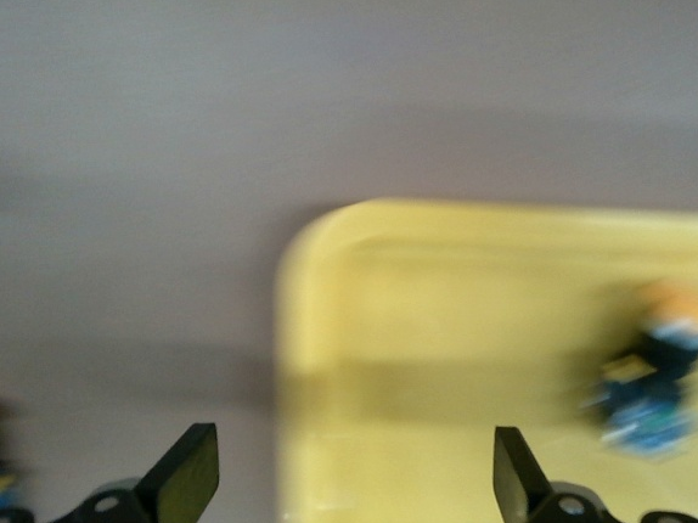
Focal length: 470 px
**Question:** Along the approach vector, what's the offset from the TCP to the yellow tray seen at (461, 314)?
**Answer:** 0.067 meters.

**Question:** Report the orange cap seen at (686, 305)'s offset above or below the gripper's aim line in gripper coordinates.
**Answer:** Up: 0.035 meters.

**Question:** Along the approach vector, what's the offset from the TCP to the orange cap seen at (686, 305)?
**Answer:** 0.059 meters.

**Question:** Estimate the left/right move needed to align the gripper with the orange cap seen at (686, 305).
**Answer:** Right: 0.150 meters.

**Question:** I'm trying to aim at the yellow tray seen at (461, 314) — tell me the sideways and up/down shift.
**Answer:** Right: 0.045 meters / up: 0.029 meters.

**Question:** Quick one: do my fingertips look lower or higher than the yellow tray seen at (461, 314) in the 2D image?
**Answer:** Lower.

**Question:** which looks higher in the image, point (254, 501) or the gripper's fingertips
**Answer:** The gripper's fingertips.

